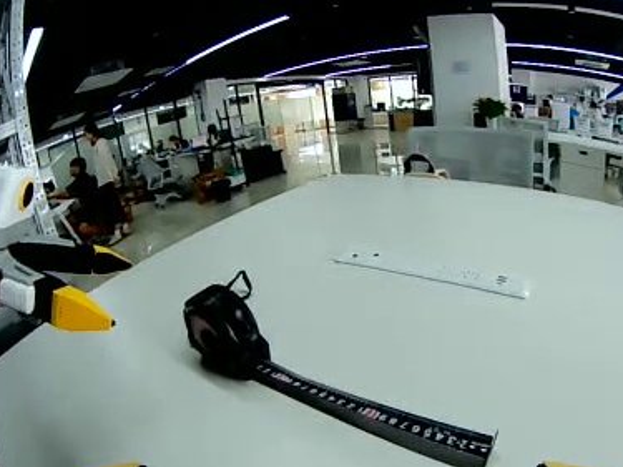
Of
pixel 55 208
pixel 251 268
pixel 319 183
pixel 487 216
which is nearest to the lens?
pixel 251 268

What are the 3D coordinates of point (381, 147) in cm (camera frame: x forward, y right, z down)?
(541.8, 107.2, -140.3)

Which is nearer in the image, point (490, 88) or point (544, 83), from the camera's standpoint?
point (490, 88)

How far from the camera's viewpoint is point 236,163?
4.995 m

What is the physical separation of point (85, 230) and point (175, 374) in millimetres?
4244

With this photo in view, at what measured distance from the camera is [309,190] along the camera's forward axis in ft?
3.531

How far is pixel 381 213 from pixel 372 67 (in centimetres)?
558.0

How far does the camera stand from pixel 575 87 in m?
4.630

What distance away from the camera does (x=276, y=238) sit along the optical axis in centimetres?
70.8

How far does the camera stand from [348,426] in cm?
25.2

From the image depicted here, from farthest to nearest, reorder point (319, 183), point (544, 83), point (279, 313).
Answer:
point (544, 83), point (319, 183), point (279, 313)

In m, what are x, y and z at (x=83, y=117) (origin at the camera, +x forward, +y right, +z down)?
(5.307, -4.211, -2.376)

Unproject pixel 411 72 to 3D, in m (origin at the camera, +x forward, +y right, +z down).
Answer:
(5.346, 1.574, -2.797)

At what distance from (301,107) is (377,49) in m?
1.648

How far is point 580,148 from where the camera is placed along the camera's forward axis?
7.112 ft

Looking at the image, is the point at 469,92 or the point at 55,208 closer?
the point at 55,208

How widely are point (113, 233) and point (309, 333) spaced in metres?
4.225

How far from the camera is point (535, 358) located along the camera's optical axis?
278 millimetres

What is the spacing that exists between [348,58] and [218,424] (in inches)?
243.79

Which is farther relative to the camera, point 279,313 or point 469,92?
point 469,92

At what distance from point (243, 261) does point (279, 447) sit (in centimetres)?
40.9

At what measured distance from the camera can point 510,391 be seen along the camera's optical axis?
248 millimetres

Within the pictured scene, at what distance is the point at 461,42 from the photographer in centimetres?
426.3
